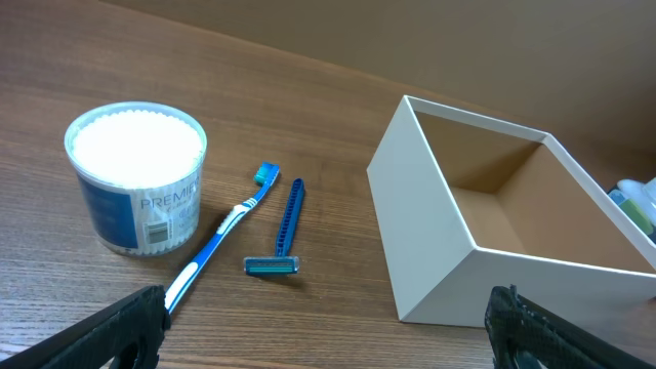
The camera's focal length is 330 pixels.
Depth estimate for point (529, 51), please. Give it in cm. 59.5 cm
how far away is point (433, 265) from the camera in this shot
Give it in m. 0.242 m
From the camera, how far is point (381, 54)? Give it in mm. 588 mm
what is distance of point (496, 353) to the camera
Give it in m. 0.090 m
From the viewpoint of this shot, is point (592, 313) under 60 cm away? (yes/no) Yes
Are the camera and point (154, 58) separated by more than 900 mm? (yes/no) No
